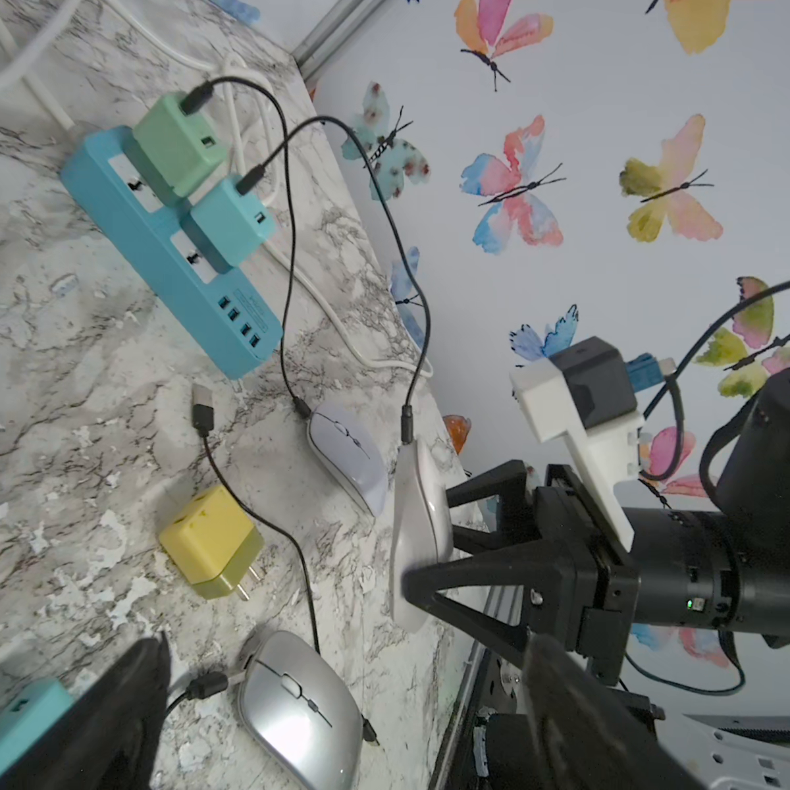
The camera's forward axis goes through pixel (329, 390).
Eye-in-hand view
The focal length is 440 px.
Please report the offset of the yellow charger from the fingertips as a signed x, y, z triple in meters along the camera axes x forward, y left, z up. -> (0.143, 0.068, -0.020)
Suppose the fingertips of the gripper sit at the origin. Along the camera axes, x forward, y left, z up, where is the blue power strip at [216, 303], in meters? -> (0.199, 0.081, 0.112)
